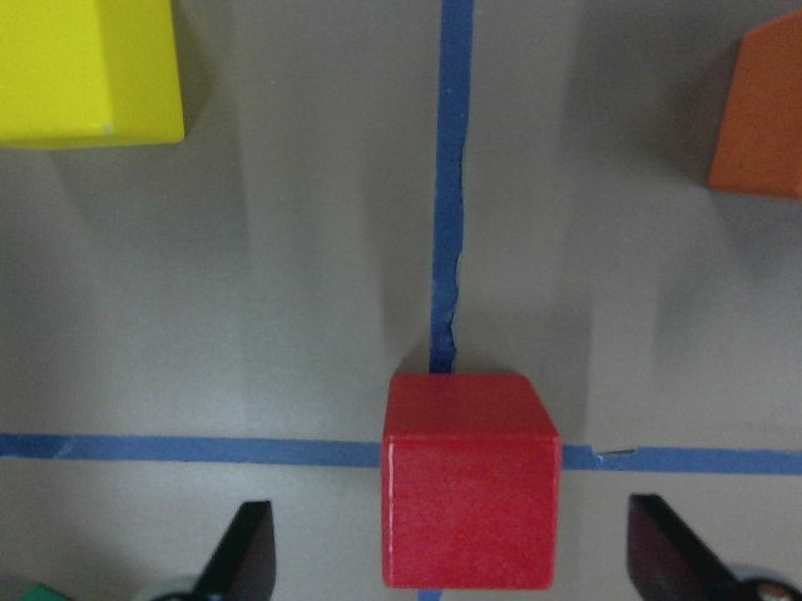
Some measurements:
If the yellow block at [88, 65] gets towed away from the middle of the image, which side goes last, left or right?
Right.
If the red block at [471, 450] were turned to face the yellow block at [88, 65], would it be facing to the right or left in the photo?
Left.
